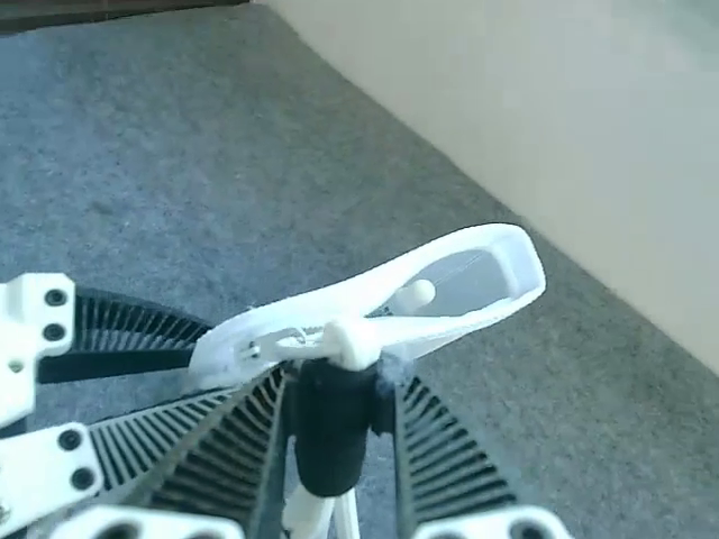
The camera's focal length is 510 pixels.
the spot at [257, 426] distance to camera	0.098 metres
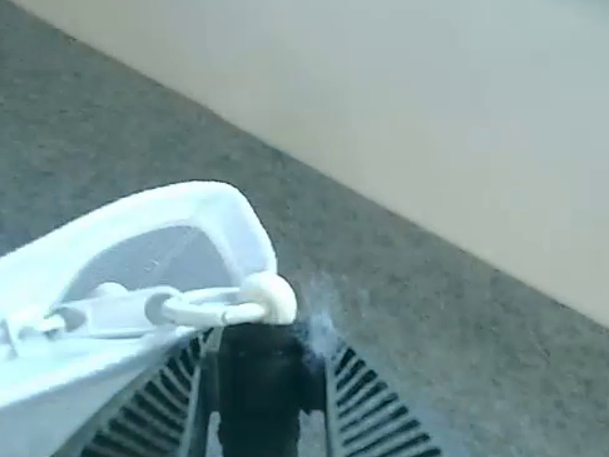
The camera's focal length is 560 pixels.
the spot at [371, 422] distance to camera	0.096 metres
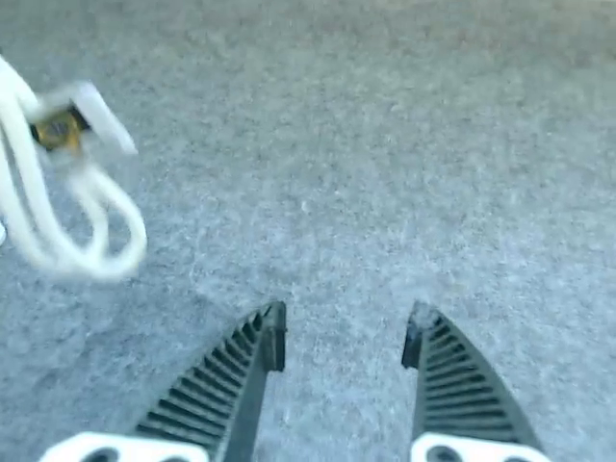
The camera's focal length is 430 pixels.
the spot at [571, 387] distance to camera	0.208 metres
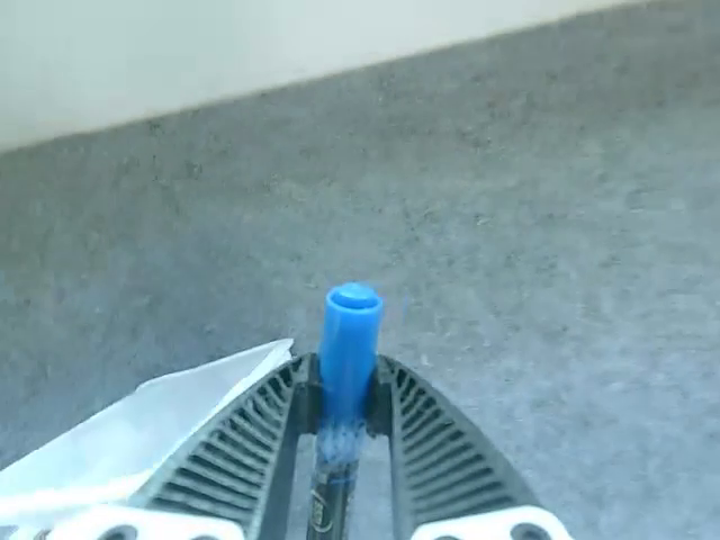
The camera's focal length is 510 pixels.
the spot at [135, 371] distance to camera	0.390 metres
